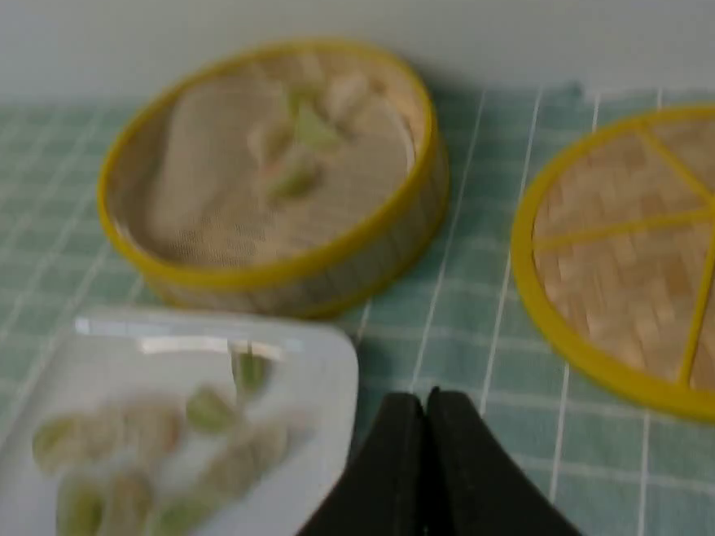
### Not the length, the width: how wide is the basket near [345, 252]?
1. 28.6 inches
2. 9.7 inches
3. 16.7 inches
2.

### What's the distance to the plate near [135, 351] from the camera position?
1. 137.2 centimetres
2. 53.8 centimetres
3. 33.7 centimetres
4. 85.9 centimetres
2.

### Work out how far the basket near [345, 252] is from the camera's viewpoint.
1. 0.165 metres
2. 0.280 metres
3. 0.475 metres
3.

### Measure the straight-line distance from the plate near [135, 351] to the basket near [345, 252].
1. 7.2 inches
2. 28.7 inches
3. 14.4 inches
1.

